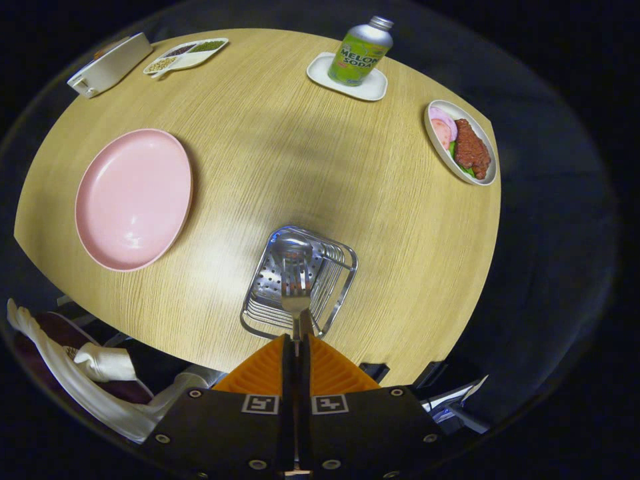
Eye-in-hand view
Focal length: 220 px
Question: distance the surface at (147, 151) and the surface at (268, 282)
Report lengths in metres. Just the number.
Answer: 0.258

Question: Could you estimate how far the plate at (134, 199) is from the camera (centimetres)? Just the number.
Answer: 20.0

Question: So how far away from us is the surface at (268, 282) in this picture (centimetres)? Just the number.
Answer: 23.8

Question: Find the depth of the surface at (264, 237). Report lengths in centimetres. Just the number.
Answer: 24.6

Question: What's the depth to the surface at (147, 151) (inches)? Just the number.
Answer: 7.8

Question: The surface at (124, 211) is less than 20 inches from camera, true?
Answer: yes

